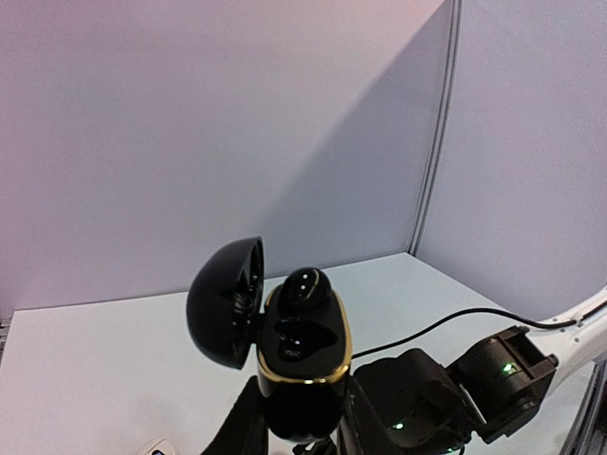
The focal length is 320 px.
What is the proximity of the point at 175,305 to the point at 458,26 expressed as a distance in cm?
112.3

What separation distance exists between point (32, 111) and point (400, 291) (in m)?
0.880

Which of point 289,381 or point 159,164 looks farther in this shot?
point 159,164

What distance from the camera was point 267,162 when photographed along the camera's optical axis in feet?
2.188

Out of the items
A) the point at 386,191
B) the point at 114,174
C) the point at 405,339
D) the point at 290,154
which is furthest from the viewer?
the point at 386,191

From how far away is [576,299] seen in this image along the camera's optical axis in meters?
0.614

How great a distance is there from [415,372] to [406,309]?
552 millimetres

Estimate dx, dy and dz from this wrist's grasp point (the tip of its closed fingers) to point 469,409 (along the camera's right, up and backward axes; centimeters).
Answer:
(13.4, -9.6, -11.1)

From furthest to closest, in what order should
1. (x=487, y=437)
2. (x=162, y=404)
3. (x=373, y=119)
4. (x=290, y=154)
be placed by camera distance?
1. (x=373, y=119)
2. (x=290, y=154)
3. (x=162, y=404)
4. (x=487, y=437)

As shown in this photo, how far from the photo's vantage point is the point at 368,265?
0.912 meters

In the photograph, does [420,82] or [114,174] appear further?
[420,82]

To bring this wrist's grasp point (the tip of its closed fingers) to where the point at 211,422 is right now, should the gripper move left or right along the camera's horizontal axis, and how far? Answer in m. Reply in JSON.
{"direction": "left", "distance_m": 0.122}

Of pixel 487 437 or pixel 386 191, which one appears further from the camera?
pixel 386 191

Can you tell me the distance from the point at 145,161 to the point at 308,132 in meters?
0.351

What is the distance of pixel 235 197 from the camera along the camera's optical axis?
0.656 metres

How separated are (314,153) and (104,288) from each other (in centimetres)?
53.9

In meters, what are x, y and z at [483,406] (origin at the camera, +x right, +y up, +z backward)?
(0.144, -0.144, -0.199)

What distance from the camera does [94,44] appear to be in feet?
1.309

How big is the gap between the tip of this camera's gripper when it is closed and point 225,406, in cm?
38.9

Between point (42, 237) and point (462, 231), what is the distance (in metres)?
1.075

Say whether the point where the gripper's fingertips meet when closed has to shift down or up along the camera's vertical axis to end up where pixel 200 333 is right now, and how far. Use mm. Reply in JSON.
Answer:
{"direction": "up", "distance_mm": 29}

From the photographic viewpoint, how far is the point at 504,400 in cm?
18.6

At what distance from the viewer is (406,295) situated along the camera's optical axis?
774mm

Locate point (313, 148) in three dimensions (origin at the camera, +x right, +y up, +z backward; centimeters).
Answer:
(2.9, 16.8, -71.7)

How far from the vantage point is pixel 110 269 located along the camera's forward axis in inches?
21.76

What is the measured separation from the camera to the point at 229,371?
0.471 m

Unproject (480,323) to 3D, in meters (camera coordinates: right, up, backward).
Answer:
(0.435, -0.244, -0.675)
